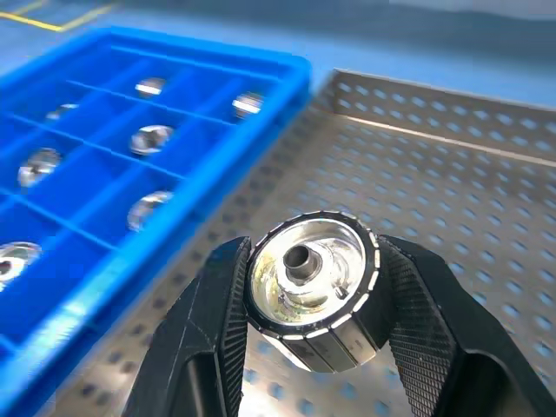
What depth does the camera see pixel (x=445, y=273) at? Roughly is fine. 3 inches.
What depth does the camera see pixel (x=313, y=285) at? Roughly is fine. 3 inches.
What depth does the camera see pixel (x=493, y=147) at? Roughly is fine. 10 inches.
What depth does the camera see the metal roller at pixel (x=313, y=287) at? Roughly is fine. 3 inches.
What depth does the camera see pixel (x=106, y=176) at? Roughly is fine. 10 inches.
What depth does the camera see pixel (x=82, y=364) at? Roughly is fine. 7 inches.
